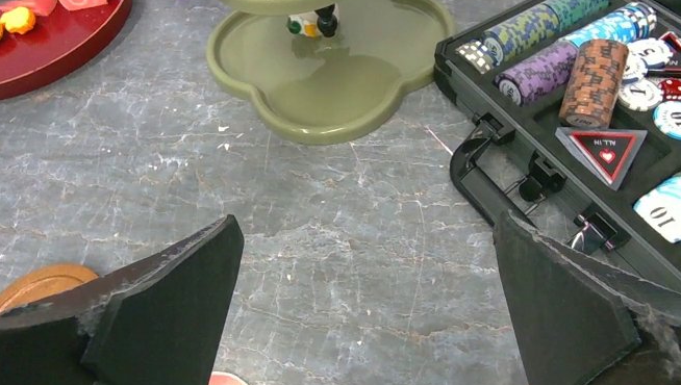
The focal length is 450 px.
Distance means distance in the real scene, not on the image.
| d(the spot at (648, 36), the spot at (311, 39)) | 349 millimeters |
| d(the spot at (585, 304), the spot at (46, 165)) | 524 millimeters |
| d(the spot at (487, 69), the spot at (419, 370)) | 266 millimeters |
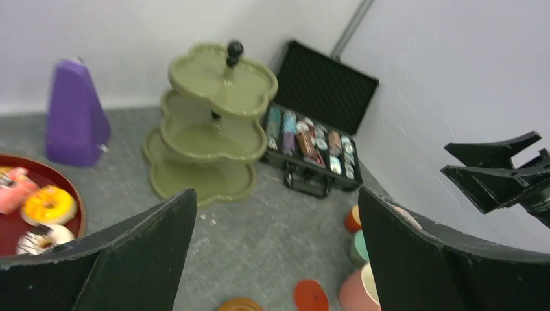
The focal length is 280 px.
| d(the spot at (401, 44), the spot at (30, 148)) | 970 millimeters |
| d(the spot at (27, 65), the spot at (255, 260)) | 597 millimeters |
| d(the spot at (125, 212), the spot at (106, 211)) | 32 millimeters |
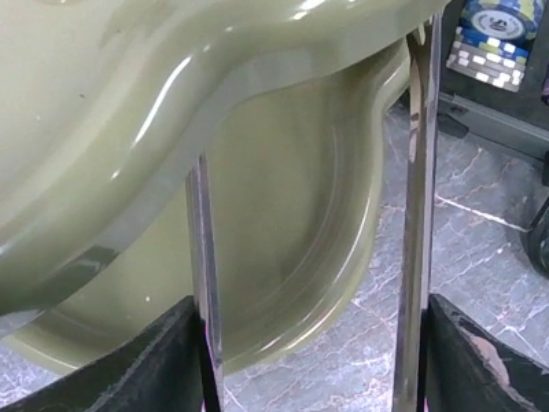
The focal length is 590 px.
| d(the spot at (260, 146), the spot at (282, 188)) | 26 millimeters |
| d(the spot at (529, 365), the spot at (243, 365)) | 232 millimeters |
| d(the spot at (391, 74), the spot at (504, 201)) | 188 millimeters |
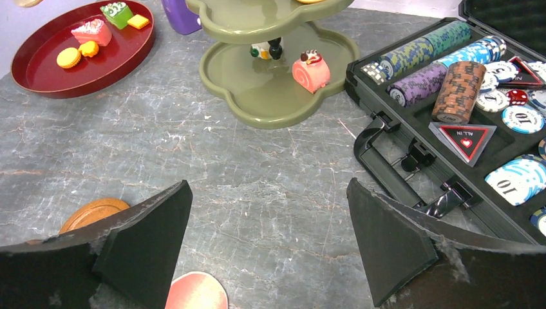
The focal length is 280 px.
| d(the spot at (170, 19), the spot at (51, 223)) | 436 millimeters |
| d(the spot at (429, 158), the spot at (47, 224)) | 509 millimeters |
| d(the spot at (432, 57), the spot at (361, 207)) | 364 millimeters |
